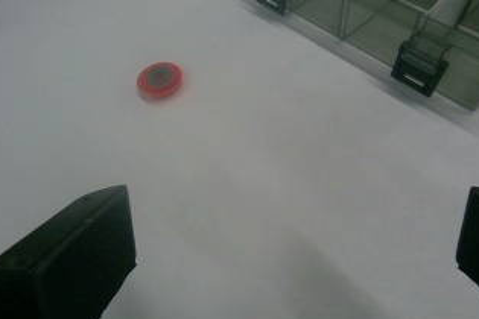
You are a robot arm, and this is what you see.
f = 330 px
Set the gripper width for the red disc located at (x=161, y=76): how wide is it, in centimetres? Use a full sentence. The physical width of the red disc located at (x=161, y=76) comes out to 2.8 cm.
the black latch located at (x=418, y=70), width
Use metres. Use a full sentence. To grasp the black latch located at (x=418, y=70), the gripper must open about 0.026 m.
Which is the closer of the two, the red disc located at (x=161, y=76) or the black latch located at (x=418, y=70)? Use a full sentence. Of the red disc located at (x=161, y=76) and the black latch located at (x=418, y=70), nearest the camera position is the black latch.
